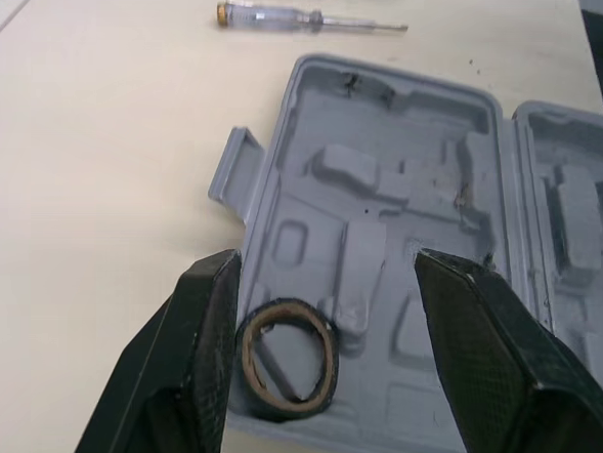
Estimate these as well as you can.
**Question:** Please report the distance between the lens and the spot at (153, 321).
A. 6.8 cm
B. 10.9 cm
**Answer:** A.

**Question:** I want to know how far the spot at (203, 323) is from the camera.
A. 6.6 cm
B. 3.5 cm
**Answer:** A.

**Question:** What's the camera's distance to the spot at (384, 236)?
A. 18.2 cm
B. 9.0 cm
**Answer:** A.

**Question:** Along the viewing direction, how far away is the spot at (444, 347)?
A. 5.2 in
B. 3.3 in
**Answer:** B.

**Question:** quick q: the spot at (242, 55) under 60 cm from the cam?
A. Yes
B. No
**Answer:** A.

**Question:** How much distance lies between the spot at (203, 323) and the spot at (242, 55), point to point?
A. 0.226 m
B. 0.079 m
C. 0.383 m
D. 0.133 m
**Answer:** A.

